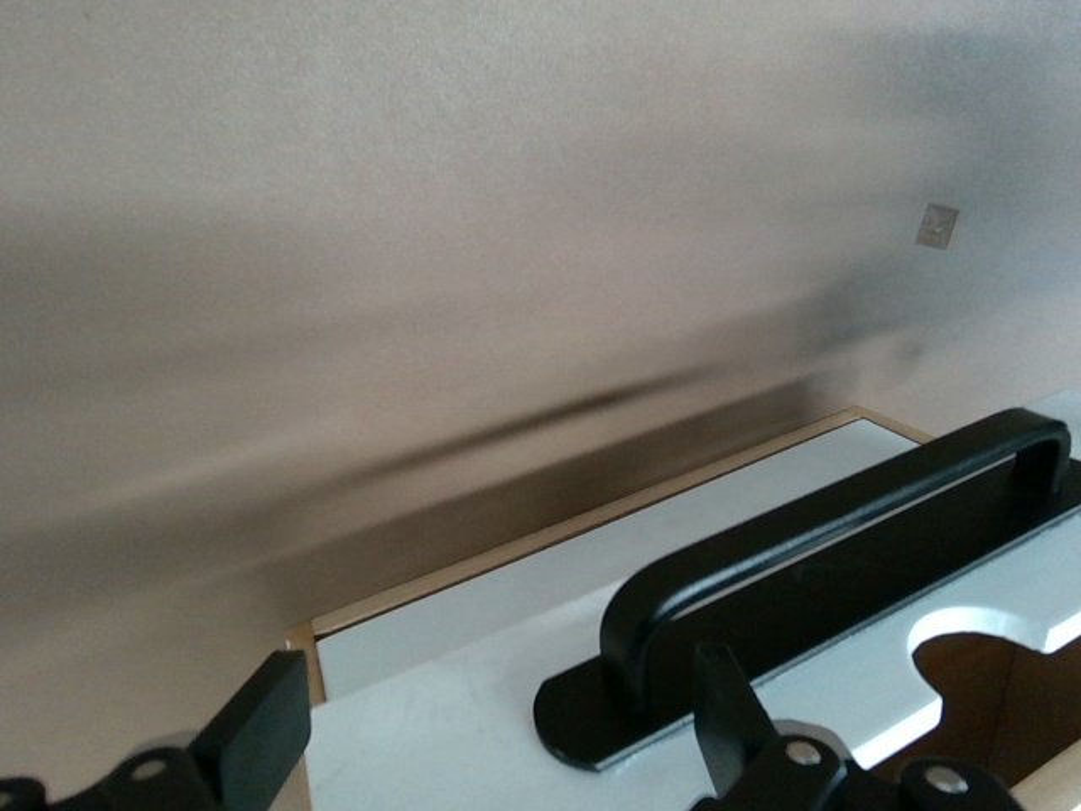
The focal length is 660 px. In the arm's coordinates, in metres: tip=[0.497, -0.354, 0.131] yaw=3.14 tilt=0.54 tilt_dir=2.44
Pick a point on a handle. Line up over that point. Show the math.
Handle: pixel (722, 561)
Spot straight below the gripper: (384, 439)
Gap right in the picture ≈ 0.073 m
Gap up in the picture ≈ 0.002 m
Picture right, in the arm's axes = (cos(yaw), sin(yaw)) = (cos(3.14), sin(3.14)) = (-1.000, 0.002)
Picture up, in the arm's axes = (-sin(yaw), cos(yaw)) = (-0.002, -1.000)
Move = gap right * picture right + gap up * picture up = 0.073 * (-1.000, 0.002) + 0.002 * (-0.002, -1.000) = (-0.073, -0.002) m
New position = tip + move = (0.497, -0.354) + (-0.073, -0.002) = (0.424, -0.356) m
Distance to move = sqrt((-0.073)^2 + (-0.002)^2) = 0.073 m
Lined up before the move (within 0.02 m)? 0.073 >= 0.02, so no
